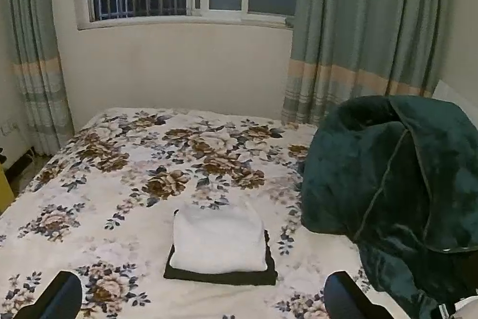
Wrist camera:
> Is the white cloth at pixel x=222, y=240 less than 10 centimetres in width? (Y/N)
N.
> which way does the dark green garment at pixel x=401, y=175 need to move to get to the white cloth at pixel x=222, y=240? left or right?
left
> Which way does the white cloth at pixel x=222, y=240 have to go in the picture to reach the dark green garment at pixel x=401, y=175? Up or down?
up
